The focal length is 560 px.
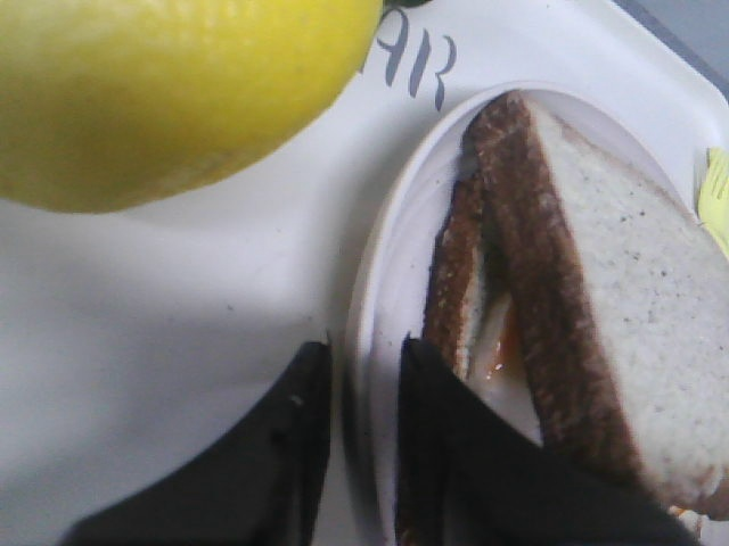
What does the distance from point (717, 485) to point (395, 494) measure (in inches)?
3.07

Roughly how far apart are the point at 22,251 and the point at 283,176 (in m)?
0.062

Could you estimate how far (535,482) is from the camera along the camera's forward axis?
68 mm

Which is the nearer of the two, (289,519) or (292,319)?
(289,519)

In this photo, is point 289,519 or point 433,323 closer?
point 289,519

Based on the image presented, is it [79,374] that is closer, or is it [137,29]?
[137,29]

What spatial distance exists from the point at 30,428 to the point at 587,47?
0.867 feet

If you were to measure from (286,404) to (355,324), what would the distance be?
0.040 metres

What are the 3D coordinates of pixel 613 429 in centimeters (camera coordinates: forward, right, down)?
(11.6, 5.1, 3.7)

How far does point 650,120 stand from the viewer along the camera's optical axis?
29.4cm

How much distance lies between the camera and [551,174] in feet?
0.478

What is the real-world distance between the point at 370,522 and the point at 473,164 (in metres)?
0.104

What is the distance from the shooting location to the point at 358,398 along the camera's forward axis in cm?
12.7

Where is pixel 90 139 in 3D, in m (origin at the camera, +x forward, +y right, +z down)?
(0.078, -0.038, -0.015)

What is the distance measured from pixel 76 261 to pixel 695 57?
16.15 inches

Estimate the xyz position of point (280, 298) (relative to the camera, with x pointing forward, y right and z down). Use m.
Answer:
(0.139, -0.021, 0.013)

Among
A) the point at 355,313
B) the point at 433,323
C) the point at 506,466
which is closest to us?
the point at 506,466

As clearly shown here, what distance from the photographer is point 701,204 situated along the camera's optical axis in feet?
0.989

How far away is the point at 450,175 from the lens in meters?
0.169

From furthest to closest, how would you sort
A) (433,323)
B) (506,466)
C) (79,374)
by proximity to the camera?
(433,323), (79,374), (506,466)

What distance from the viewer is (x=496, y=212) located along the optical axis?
152mm

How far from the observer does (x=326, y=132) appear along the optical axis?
158mm

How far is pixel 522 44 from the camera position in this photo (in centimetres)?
23.0
